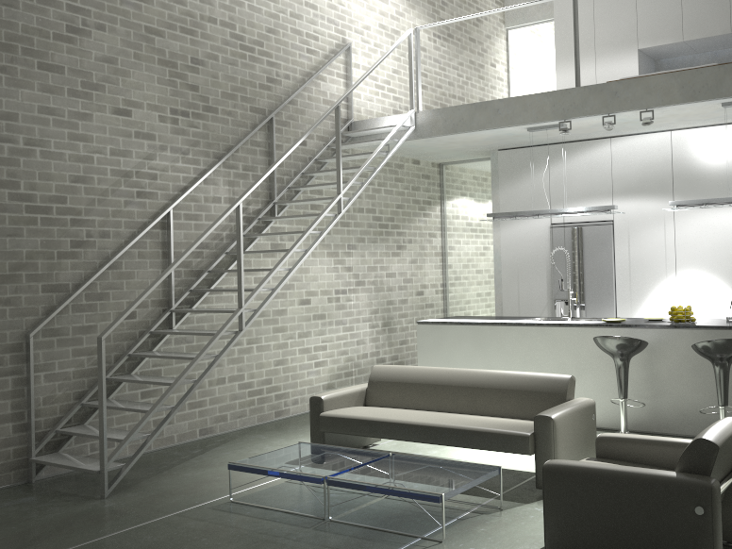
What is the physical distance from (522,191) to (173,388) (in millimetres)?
5494

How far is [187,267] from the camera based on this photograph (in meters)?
7.73

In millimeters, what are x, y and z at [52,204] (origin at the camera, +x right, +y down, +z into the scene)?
(-2478, -555, 6565)

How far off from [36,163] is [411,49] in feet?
14.9

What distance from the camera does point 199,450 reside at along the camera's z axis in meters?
7.36

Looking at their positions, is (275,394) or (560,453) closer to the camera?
(560,453)

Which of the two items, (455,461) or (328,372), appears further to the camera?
(328,372)

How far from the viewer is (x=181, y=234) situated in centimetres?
768

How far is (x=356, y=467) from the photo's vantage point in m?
5.52

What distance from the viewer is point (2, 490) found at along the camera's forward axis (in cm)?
613

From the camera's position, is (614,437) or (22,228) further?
(22,228)

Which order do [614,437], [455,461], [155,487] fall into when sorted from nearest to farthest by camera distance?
[614,437]
[455,461]
[155,487]

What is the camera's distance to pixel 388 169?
10.6 m

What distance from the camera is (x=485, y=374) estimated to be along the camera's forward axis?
263 inches

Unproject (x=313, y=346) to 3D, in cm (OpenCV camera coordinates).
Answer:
(-58, 80, 926)

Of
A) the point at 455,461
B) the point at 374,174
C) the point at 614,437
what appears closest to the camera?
the point at 614,437

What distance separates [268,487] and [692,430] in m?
3.79

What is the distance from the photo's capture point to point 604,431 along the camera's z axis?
7742 millimetres

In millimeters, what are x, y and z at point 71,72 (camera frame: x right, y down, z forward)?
(-2395, -1644, 6723)

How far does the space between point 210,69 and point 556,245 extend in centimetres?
456

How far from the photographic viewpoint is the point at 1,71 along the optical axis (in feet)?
20.4

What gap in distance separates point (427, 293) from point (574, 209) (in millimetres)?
3160

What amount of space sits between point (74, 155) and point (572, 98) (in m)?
4.76
